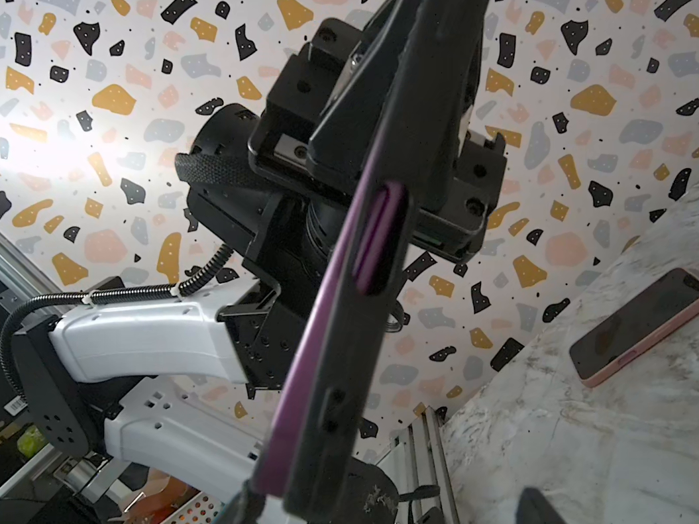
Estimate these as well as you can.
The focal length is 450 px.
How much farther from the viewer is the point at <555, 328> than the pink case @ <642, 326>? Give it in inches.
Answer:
5.9 inches
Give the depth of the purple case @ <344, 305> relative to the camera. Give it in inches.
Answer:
3.2 inches
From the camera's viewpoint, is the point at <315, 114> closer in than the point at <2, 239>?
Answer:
yes
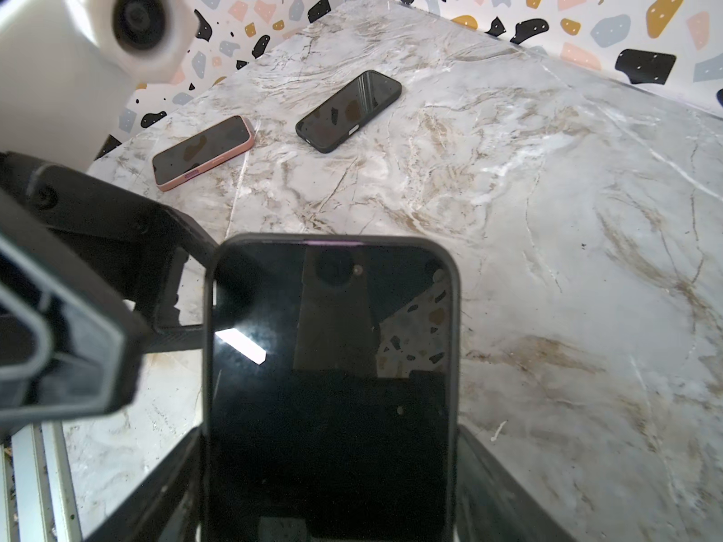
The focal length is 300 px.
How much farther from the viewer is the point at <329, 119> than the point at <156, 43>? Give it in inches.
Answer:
12.3 inches
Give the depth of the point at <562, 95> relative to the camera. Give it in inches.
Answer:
15.8 inches
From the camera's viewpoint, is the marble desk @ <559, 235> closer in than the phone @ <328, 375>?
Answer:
no
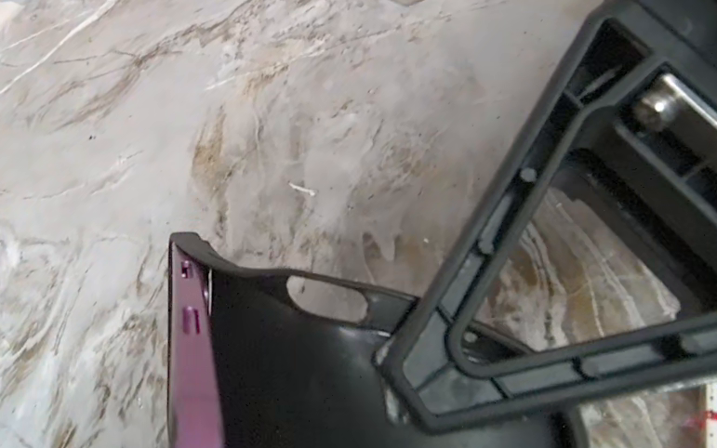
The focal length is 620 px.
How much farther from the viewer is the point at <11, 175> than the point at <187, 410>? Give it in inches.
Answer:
13.6 inches
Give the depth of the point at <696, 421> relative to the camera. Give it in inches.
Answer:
11.2 inches
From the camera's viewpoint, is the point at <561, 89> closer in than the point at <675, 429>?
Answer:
yes
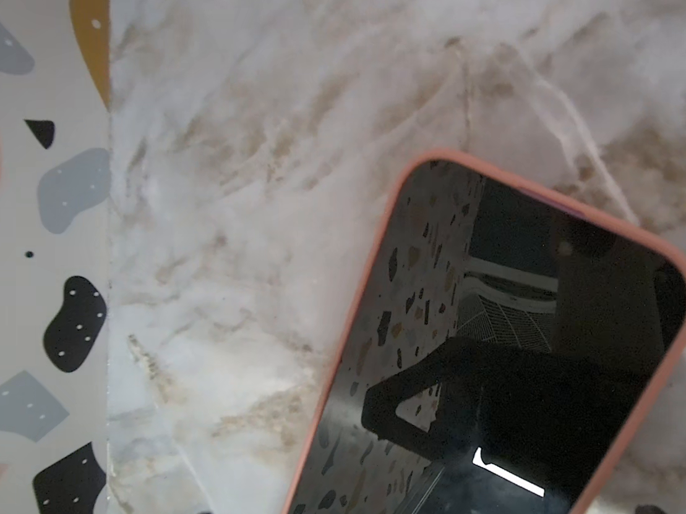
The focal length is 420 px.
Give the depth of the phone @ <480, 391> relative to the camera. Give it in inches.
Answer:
3.8 inches
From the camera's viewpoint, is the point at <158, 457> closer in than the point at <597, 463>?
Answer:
no
